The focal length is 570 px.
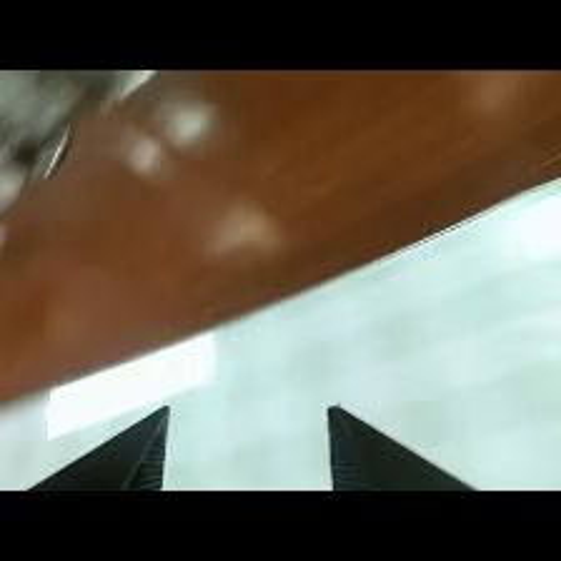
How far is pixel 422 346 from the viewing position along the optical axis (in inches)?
17.46

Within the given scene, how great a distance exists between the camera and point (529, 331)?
0.407 m

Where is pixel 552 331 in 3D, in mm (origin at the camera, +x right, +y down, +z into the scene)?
(214, 14, 399)

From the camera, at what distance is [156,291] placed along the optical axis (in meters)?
0.632

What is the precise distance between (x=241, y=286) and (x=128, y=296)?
0.147 m

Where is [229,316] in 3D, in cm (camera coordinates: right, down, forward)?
(-1.4, 0.5, 57.0)

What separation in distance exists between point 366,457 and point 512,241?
0.350 metres

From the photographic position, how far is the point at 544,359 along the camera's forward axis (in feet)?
1.292

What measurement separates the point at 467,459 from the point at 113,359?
38.8 centimetres

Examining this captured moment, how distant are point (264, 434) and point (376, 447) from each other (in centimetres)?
32.9

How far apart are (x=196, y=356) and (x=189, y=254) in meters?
0.115

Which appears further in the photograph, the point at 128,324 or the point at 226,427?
the point at 128,324

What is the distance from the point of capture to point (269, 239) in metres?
0.565

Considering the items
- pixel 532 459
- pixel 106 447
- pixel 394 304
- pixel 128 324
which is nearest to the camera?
pixel 106 447

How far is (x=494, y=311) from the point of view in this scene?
42.7cm

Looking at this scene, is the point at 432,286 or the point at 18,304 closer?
the point at 432,286

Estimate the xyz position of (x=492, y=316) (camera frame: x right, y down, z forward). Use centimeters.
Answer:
(18.4, 0.4, 42.6)

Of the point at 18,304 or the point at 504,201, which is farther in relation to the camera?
the point at 18,304

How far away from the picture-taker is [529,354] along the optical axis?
401 millimetres

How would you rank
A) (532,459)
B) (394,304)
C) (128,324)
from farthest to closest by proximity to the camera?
(128,324) → (394,304) → (532,459)

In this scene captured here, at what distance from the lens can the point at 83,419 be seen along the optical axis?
614 mm

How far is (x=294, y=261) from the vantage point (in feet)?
1.809

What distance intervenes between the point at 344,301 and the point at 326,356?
0.175 feet
